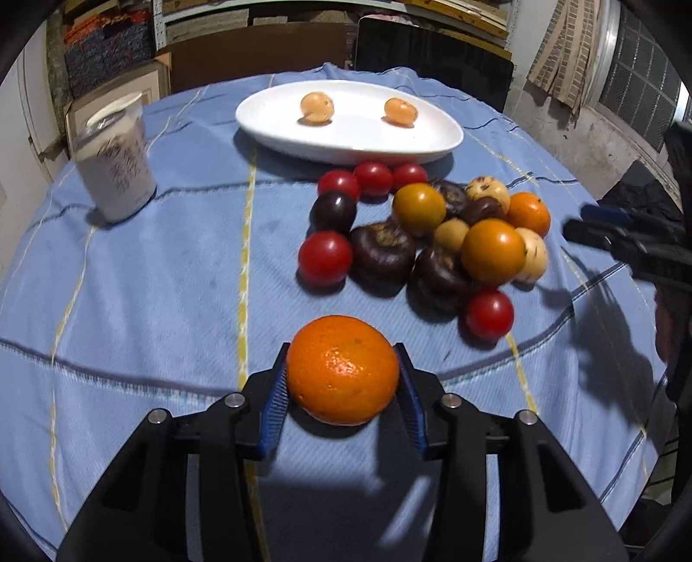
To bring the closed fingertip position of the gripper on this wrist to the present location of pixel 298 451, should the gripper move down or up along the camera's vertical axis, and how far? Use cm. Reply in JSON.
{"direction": "down", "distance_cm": 4.1}

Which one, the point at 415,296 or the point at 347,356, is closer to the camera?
the point at 347,356

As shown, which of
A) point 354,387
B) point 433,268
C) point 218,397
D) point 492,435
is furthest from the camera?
point 433,268

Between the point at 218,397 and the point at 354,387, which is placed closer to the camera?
the point at 354,387

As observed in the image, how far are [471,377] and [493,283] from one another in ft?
0.17

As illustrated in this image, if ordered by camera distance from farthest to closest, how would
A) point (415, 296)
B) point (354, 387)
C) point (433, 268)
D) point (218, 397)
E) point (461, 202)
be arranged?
point (461, 202), point (415, 296), point (433, 268), point (218, 397), point (354, 387)

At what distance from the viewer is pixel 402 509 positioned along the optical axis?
8.8 centimetres

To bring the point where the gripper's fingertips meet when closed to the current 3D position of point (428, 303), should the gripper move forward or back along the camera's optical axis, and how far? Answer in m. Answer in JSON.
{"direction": "forward", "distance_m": 0.023}

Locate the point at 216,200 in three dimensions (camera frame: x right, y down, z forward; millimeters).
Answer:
(-101, -68, 189)

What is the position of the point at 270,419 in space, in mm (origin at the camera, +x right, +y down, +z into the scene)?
(-22, 41, 72)

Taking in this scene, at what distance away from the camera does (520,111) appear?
3.648 ft

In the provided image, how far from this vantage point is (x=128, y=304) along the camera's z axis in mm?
131

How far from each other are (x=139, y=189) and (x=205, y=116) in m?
0.22

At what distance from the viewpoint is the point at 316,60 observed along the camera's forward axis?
2.971 ft

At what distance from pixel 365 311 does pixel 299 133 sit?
208mm

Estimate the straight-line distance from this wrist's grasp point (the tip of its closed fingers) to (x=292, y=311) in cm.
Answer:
3.6

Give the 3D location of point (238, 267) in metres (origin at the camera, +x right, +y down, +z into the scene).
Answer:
(-0.064, -0.011, 0.156)

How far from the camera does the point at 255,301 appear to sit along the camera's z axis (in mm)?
144

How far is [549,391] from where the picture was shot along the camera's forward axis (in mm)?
122

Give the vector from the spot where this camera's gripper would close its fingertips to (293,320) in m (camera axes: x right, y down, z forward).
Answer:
(-0.026, -0.016, 0.009)

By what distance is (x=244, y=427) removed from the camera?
65mm

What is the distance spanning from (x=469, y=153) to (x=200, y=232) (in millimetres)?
320

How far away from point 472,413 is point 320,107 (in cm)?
29.8

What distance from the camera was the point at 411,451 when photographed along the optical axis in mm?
106

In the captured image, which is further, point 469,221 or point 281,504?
point 469,221

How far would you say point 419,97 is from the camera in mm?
417

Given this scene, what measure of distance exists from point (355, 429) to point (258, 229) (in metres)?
0.14
